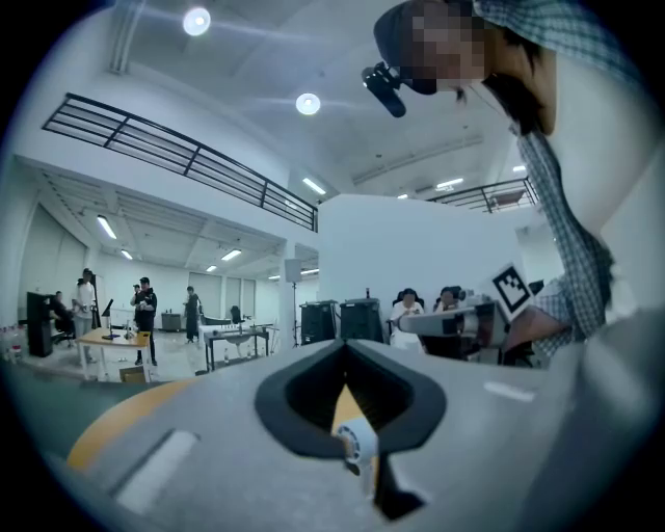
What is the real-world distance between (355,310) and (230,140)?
3635mm

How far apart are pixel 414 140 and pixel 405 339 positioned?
4.98m

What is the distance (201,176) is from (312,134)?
299.2 cm

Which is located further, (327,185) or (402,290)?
(327,185)

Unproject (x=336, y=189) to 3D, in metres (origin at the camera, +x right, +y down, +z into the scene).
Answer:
(0.005, -2.365, 4.663)

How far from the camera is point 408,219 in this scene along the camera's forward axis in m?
2.52

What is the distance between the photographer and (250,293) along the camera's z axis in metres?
4.88

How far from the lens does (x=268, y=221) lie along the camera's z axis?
255.8 cm

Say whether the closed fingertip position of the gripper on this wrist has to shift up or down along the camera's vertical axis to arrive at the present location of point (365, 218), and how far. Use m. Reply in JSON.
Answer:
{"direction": "up", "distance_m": 0.939}

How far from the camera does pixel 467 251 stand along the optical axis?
1985 mm

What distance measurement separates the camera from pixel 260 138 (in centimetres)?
265.6

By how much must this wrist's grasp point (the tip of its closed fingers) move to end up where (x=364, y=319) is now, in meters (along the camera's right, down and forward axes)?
(0.359, 0.663, 1.857)

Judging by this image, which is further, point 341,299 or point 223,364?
point 341,299

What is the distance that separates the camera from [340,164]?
4549 millimetres

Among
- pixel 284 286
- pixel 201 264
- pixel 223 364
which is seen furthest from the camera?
pixel 201 264

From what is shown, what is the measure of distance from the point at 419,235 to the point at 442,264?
0.60 m

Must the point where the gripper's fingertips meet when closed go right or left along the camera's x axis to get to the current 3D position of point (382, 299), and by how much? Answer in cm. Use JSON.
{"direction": "right", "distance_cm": 75.0}

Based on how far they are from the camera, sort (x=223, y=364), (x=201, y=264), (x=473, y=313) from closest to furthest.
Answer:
(x=473, y=313) < (x=223, y=364) < (x=201, y=264)

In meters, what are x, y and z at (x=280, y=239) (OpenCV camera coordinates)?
(-1.035, -0.467, 2.796)

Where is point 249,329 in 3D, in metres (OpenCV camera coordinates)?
(-1.355, 1.030, 2.191)

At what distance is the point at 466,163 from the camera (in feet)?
12.60

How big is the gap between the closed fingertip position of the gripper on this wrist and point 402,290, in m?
2.48

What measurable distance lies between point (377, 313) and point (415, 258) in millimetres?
1063

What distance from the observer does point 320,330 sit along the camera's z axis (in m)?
2.23

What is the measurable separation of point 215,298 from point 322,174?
203.11 inches

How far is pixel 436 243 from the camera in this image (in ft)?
7.33
